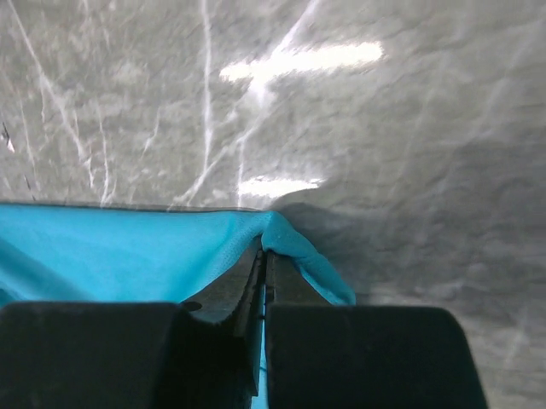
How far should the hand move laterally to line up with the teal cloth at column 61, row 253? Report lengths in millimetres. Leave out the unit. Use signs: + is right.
-168
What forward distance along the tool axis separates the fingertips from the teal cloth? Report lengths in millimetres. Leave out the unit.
55
